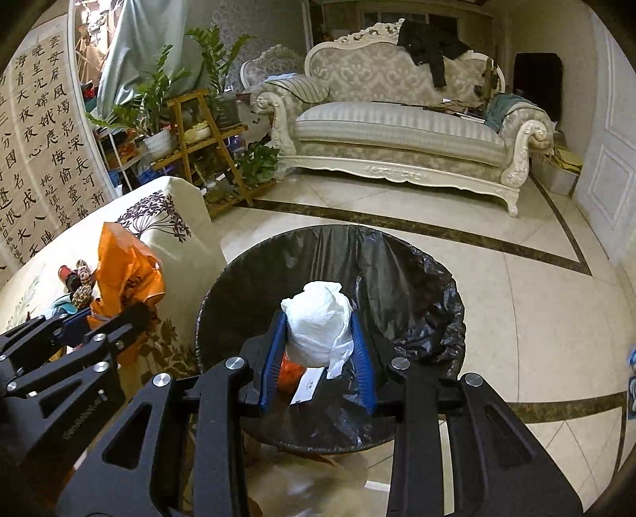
1. the camera and the paper slip at column 308, row 384 less than 4.7 in apart? (yes/no)
no
2. How long would a straight line from the paper slip at column 308, row 384 to the white paper wad at column 318, row 326 be? Give it in inches. A rough figure will do. Leave out the unit.
6
3. What depth would a depth sensor at the camera report for the white paper wad at column 318, row 326? Give it in inches. A rough figure will do. Leave out the unit.
4
4. How far is the black liner at column 397, row 271 from me, looking through this camera? Give it in inches. A rough figure will do. Leave out the unit.
12
5. which one is more distant the point at column 462, row 326 or the point at column 487, row 208
point at column 487, row 208
6. Not the pixel distance, the real one: how far is the point at column 289, row 105 from the black liner at column 397, row 271? Give it in inches. A rough figure will do. Leave out the unit.
55
7. Of the point at column 205, row 109 and the point at column 230, row 217, which lies nearer to the camera?
point at column 205, row 109
